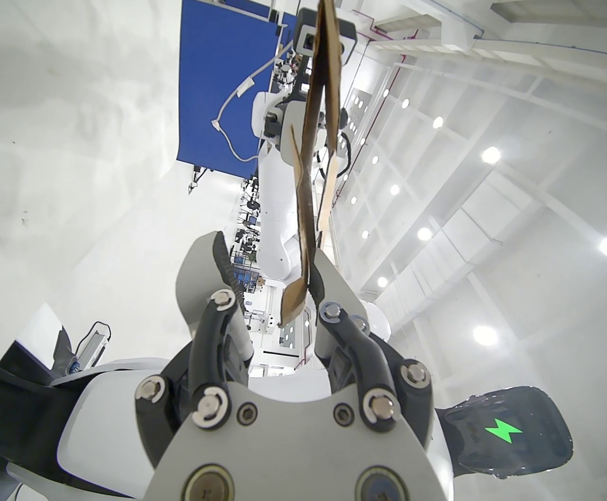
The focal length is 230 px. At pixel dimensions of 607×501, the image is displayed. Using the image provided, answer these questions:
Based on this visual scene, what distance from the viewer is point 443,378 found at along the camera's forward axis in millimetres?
4550

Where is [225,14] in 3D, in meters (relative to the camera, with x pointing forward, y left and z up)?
(0.703, 0.238, 0.814)

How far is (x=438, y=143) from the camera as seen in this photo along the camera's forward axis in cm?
535.7

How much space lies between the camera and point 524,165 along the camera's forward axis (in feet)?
11.887

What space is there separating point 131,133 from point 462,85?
7.134m

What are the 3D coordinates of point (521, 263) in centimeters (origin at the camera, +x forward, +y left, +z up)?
(362.8, -384.1, -11.4)

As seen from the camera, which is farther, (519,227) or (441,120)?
(441,120)

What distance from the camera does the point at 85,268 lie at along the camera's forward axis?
1335 mm

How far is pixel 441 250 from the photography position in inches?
200.18

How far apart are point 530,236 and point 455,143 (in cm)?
265.6

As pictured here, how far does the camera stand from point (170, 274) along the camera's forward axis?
2.852m

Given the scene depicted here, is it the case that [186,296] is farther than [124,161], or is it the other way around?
[124,161]

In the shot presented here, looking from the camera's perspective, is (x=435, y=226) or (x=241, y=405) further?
(x=435, y=226)

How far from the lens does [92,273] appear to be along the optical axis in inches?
55.67

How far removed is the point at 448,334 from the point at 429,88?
616.4 centimetres

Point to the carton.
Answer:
[307,214]

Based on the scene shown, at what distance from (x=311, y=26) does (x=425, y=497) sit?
34.0cm

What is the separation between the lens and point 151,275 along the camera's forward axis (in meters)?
2.320
